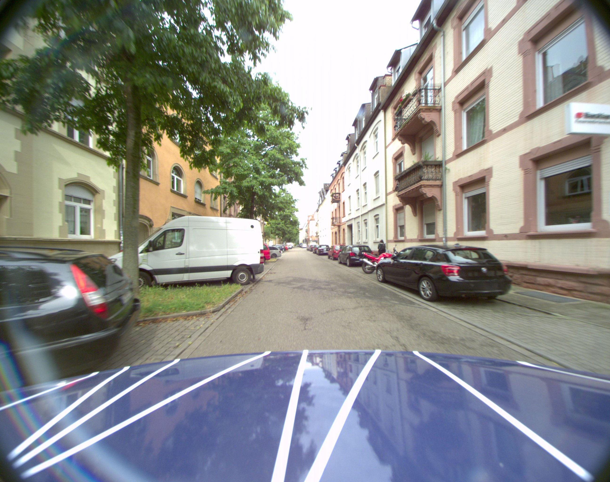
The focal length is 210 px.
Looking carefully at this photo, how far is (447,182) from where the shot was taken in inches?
362

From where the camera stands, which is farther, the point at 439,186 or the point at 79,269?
the point at 439,186

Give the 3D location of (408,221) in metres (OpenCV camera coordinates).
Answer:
(5.93, -1.27, 12.41)

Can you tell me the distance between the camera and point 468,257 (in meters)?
4.65

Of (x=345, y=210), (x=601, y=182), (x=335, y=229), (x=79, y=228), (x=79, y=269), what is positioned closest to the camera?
(x=79, y=269)

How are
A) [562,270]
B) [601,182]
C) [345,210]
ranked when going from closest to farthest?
1. [601,182]
2. [562,270]
3. [345,210]

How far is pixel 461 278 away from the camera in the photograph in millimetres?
4641

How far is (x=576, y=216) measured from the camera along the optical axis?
8187 mm

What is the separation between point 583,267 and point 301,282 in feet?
26.6

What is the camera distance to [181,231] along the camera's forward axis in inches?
303

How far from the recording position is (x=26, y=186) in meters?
6.49

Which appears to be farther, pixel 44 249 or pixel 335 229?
pixel 335 229

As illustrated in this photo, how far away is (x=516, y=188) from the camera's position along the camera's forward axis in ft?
20.8

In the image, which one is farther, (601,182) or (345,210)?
(345,210)

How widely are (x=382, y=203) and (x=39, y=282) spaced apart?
16.1 meters

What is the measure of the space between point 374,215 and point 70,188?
17344mm

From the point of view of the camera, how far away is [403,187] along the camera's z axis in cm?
1110

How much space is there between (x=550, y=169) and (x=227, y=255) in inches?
391

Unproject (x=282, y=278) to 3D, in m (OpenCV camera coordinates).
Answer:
(-1.20, 1.77, 10.73)

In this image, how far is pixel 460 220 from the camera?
856cm

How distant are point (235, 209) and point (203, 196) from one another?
9712 millimetres

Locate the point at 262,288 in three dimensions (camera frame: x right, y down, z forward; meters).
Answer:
(-1.72, 1.76, 8.33)

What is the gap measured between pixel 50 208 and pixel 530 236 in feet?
49.5
